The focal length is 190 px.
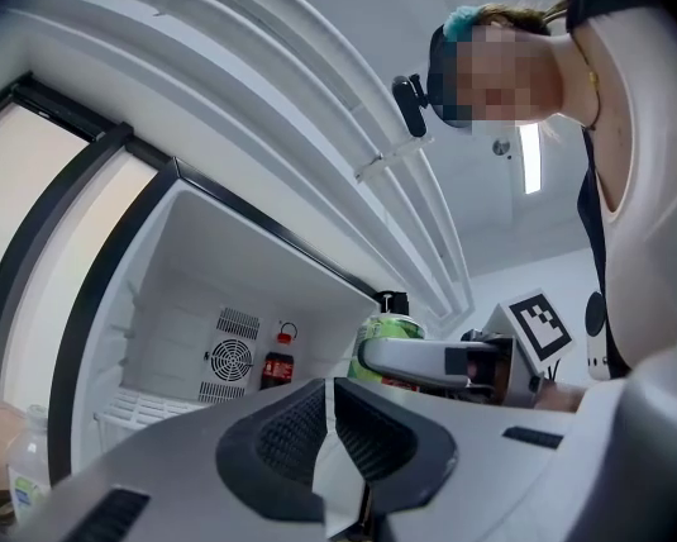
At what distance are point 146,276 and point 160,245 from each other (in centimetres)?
3.9

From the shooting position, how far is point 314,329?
451 millimetres

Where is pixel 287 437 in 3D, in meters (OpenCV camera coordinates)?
(-0.020, 0.071, 0.063)

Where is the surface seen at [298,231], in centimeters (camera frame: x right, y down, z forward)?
(-23.5, -23.6, 109.0)

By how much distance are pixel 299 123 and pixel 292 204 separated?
0.395 m

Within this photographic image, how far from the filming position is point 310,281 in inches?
11.70

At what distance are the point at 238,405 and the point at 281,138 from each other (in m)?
1.082

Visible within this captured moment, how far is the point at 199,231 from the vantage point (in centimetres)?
19.1

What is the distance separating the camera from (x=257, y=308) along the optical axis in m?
0.382

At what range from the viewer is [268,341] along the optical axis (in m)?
0.381

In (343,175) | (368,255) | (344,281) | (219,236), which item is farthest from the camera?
(368,255)

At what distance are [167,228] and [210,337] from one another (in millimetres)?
220

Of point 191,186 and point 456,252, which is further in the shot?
point 456,252

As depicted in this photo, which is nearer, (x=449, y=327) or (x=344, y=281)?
(x=344, y=281)

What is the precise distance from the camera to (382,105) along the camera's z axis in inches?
25.06

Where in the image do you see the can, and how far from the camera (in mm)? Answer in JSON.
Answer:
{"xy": [390, 329], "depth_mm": 153}

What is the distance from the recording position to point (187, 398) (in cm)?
22.9

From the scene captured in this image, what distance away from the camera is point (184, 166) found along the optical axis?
0.493 ft
